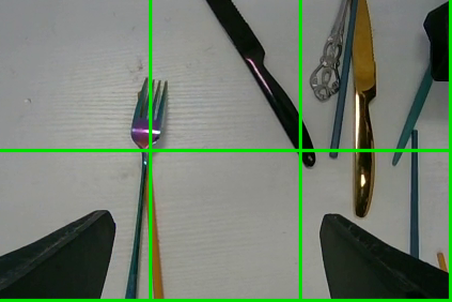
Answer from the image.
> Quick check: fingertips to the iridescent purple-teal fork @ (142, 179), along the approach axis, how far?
around 12.9 cm
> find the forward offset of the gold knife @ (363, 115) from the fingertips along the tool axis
around 17.9 cm
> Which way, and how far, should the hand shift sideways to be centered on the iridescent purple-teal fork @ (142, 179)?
6.7 cm left
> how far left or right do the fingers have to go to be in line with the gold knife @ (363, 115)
11.5 cm right
